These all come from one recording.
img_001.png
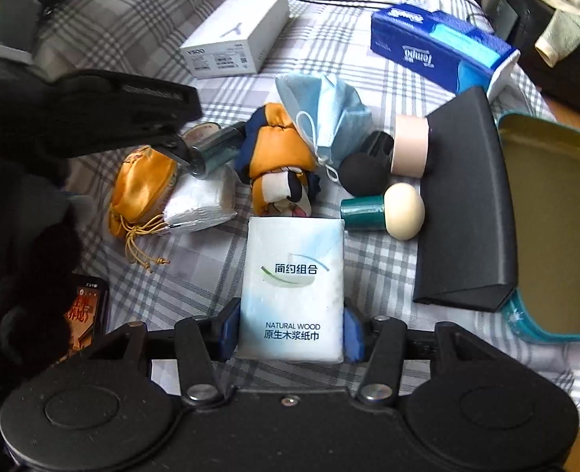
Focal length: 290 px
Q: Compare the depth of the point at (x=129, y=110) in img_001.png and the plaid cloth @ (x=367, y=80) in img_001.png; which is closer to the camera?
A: The point at (x=129, y=110) in img_001.png is closer.
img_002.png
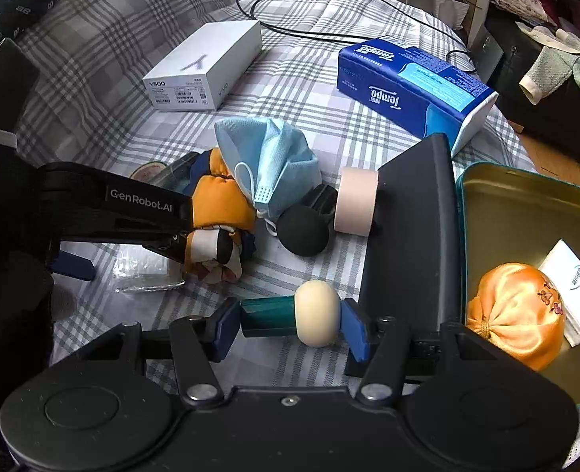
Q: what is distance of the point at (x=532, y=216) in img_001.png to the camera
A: Looks like 7.5 inches.
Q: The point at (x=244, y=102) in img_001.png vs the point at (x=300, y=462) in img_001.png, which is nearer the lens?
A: The point at (x=300, y=462) in img_001.png.
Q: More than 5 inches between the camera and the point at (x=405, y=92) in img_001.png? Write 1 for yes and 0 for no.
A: 1
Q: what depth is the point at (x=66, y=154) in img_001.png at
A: 4.1 inches from the camera.
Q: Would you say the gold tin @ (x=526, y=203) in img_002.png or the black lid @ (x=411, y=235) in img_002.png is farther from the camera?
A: It's the gold tin.
